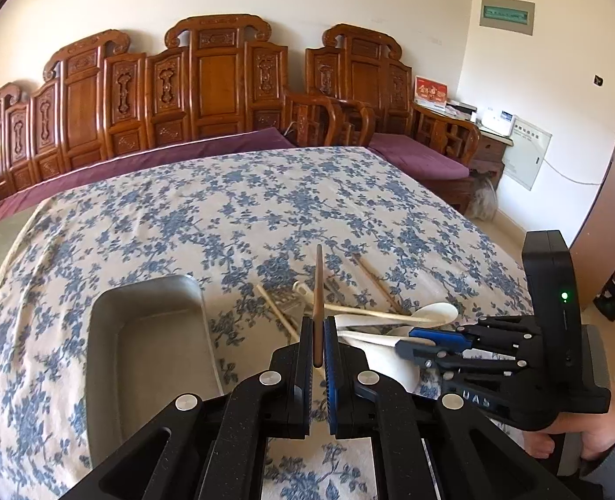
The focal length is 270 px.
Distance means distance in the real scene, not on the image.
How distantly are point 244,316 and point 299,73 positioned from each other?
1373mm

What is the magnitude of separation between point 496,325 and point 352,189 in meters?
0.414

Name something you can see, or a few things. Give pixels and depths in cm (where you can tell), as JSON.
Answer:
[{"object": "carved wooden bench", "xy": [214, 90], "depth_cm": 107.0}, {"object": "dark brown chopstick", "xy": [318, 292]}, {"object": "tray", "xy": [103, 354], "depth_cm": 19.2}]

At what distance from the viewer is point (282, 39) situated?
1.088 meters

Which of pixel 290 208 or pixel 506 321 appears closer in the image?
pixel 506 321

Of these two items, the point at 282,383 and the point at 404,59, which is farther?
the point at 404,59

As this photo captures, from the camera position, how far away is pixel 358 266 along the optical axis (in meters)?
0.365

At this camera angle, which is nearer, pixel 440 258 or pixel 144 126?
pixel 440 258

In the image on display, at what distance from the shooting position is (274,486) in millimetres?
152

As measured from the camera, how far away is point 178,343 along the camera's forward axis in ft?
0.805

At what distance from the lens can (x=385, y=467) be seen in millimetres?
41

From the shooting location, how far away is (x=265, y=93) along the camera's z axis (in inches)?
45.96

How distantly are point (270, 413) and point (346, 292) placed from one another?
0.874ft

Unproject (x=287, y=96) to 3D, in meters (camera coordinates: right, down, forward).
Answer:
(-0.100, -0.734, 1.146)

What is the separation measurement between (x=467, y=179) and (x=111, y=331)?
1423 millimetres

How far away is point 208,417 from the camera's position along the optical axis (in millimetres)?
64

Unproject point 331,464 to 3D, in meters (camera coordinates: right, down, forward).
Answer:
(0.018, 0.175, 0.170)

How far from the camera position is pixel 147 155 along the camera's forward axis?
38.41 inches
